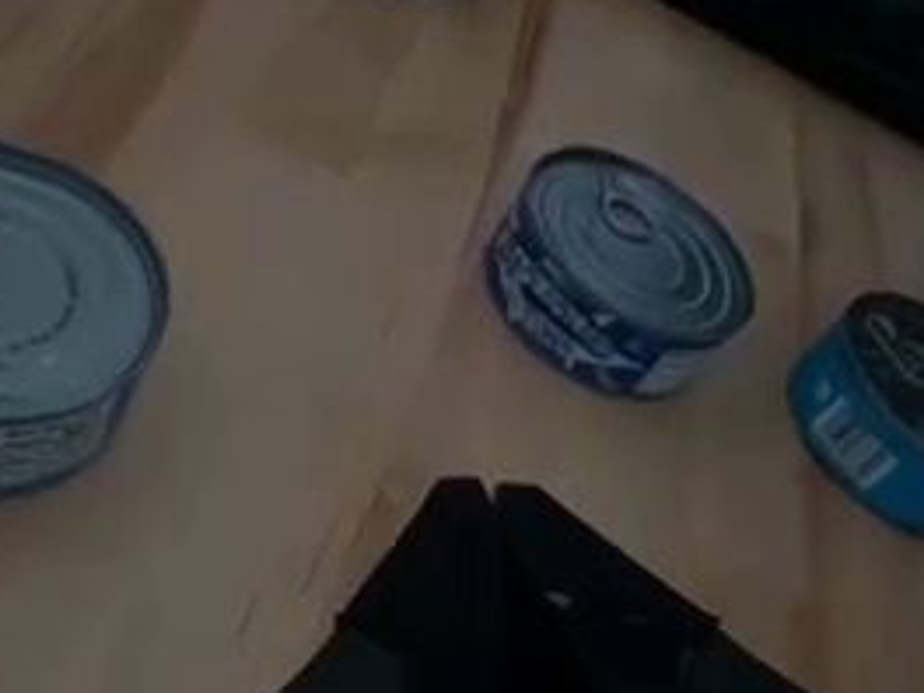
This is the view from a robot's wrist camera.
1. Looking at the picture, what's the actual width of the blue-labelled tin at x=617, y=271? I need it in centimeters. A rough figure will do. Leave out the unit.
8
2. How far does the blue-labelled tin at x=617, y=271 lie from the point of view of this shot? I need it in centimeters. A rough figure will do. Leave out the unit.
36
